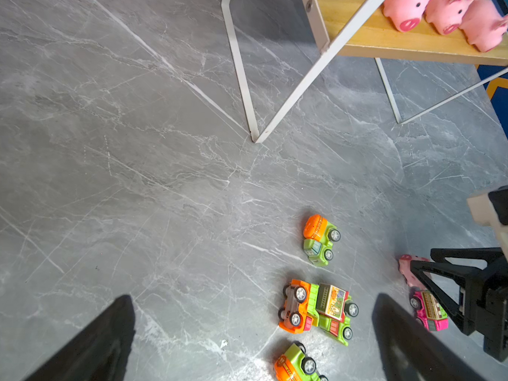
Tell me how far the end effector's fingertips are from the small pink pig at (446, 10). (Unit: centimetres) 27.7 centimetres
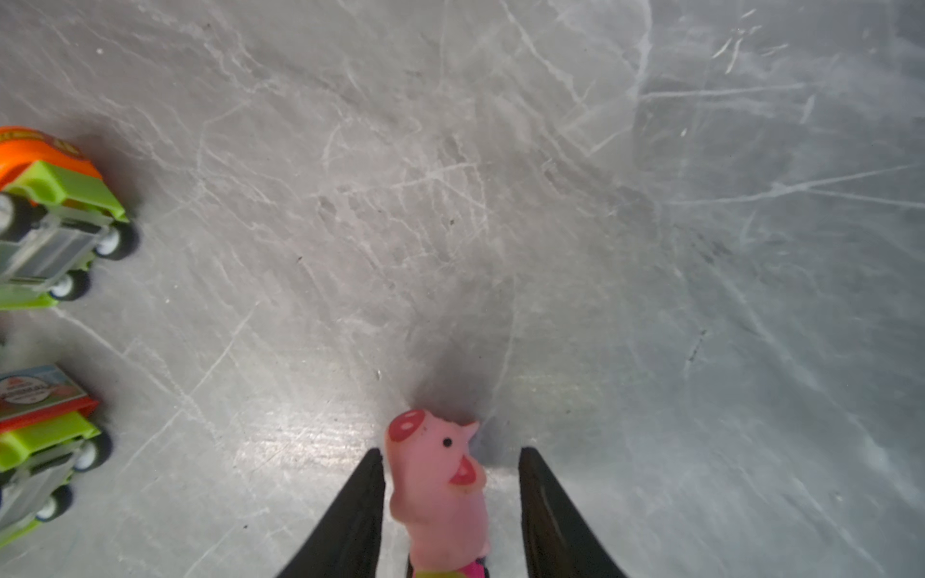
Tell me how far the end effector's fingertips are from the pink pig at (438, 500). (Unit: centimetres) 1.1 centimetres
